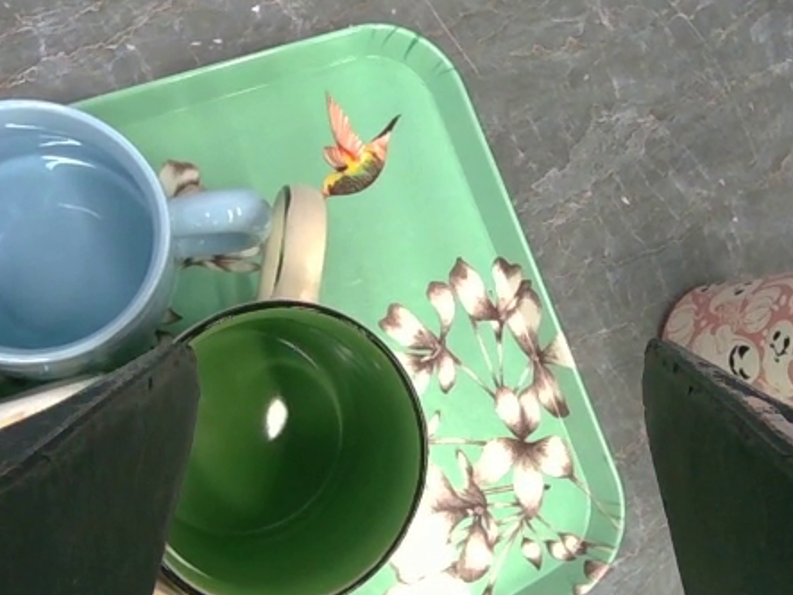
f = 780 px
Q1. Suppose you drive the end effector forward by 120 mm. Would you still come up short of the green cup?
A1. No.

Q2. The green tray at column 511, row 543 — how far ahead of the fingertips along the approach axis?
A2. Approximately 58 mm.

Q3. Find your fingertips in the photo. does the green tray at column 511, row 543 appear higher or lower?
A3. Lower.

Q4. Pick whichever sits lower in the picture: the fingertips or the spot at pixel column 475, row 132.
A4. The fingertips.

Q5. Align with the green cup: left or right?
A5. Left.

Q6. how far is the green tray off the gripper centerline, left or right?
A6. Right: 46 mm.

